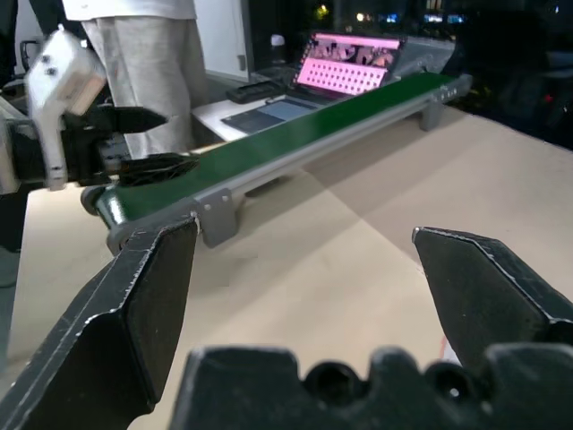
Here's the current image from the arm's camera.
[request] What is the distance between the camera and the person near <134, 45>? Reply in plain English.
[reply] That's 85.7 cm.
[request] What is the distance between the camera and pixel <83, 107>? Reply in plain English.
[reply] That's 25.6 cm.
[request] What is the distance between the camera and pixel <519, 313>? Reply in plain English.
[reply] That's 6.4 cm.
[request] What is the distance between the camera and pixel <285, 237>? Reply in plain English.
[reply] That's 40.8 cm.
